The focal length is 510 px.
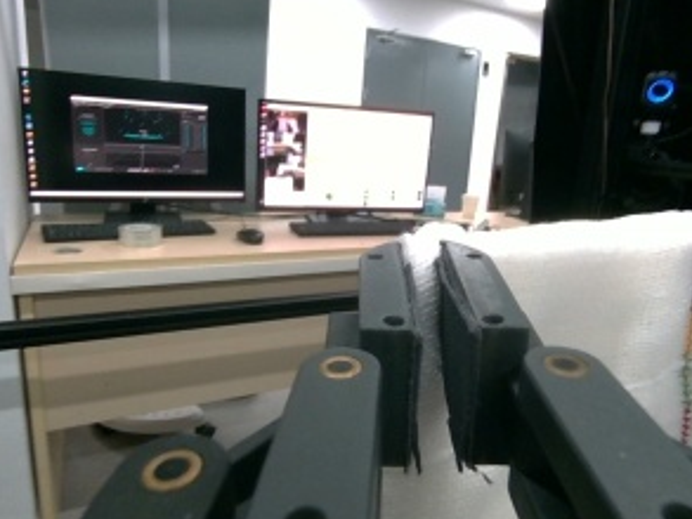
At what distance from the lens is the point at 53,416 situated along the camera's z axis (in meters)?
1.242

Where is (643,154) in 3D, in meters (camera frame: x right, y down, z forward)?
(0.795, -0.281, 1.328)

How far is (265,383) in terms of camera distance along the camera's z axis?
1477mm

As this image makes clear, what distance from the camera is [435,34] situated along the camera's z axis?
482.4 centimetres

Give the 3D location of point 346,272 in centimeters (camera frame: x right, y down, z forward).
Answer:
(0.2, 3.6, 144.7)

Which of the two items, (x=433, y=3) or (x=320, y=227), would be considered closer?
(x=320, y=227)

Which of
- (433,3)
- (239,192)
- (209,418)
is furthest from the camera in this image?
(433,3)

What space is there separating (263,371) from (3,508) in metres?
0.664

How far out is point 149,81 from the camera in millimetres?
1496

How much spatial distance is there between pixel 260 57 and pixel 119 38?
1.505 ft

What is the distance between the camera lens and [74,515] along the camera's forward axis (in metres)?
1.424

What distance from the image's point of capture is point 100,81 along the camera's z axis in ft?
4.735

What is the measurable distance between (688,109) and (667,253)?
4.676ft

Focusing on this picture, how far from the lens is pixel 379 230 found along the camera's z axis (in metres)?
1.702

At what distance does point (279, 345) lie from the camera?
1465mm

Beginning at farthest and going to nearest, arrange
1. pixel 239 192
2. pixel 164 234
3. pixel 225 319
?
pixel 239 192, pixel 164 234, pixel 225 319

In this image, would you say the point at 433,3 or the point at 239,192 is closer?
the point at 239,192

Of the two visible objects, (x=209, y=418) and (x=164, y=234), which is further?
(x=209, y=418)

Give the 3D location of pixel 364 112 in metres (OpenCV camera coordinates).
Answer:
(0.065, -0.494, 1.713)

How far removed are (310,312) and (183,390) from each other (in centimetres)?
52.0

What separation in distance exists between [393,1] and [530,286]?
197.73 inches

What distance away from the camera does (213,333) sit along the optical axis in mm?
1371

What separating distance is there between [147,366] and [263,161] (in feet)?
2.353
